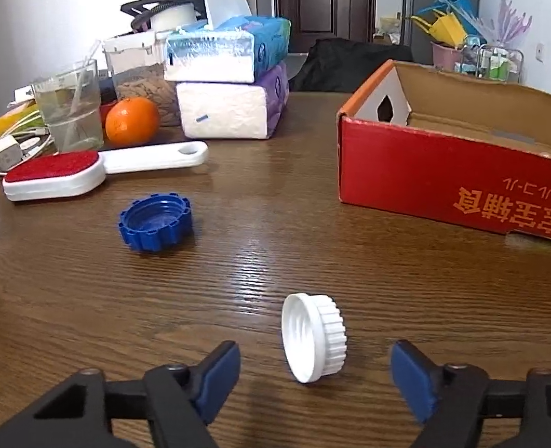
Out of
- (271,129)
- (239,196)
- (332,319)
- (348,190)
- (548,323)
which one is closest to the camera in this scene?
(332,319)

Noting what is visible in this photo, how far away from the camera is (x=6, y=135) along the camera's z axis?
48.7 cm

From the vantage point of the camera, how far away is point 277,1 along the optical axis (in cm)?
413.8

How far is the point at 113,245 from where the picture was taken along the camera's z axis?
0.277m

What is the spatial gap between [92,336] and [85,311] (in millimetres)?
23

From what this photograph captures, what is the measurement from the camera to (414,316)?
20.1cm

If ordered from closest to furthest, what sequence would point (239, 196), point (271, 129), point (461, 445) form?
point (461, 445)
point (239, 196)
point (271, 129)

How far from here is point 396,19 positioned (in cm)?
384.3

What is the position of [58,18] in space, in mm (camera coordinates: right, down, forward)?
(-1801, -1683, 2485)

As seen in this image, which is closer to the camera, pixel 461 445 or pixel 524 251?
pixel 461 445

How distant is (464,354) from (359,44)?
5.544 ft

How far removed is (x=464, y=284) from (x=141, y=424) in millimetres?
200

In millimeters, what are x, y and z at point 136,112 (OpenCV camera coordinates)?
(-157, -126, 405)

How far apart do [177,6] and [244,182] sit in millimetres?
263

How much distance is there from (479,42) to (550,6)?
634mm

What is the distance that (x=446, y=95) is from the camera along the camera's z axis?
0.418m

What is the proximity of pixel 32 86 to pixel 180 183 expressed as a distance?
0.768 ft

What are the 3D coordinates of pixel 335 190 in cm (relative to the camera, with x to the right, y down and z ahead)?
(4.9, -2.7, 31.6)

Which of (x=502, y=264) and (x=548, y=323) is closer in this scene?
(x=548, y=323)

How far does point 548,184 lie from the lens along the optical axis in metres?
0.213

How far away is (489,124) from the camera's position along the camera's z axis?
0.411 meters

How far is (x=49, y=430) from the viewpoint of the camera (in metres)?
0.060

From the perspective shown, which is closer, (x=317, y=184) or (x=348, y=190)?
(x=348, y=190)
